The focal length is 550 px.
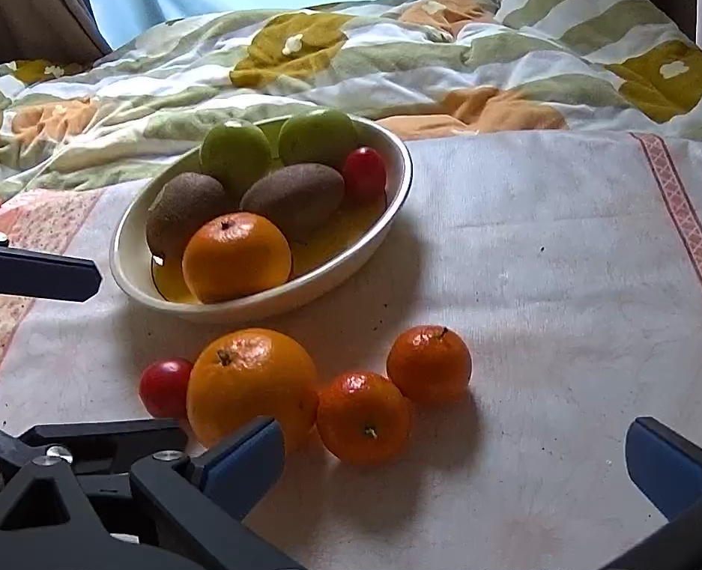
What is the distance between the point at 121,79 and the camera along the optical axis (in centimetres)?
126.5

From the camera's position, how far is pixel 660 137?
345 millimetres

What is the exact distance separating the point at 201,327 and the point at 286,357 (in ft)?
0.35

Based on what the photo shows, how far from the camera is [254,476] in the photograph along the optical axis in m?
0.11

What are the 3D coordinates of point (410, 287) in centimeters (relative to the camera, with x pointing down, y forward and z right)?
(0.1, 30.7, 3.2)

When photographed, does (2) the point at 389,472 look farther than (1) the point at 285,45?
No

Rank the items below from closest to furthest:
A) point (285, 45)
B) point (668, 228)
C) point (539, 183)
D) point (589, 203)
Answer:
point (668, 228), point (589, 203), point (539, 183), point (285, 45)

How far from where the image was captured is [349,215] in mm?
352

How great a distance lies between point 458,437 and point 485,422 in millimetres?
14

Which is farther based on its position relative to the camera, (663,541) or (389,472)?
(389,472)

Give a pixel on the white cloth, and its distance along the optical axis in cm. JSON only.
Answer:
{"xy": [556, 294], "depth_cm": 27.9}

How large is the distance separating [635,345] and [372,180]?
18.4 centimetres

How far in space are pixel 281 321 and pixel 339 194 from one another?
86 mm

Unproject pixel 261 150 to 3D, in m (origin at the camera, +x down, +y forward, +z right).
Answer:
(-0.092, 0.377, -0.064)

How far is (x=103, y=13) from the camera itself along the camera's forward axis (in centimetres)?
155.9

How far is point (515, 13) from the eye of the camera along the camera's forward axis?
104.5cm

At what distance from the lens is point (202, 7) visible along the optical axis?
1.52 meters

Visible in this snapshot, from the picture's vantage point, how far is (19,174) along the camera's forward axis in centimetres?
102.1
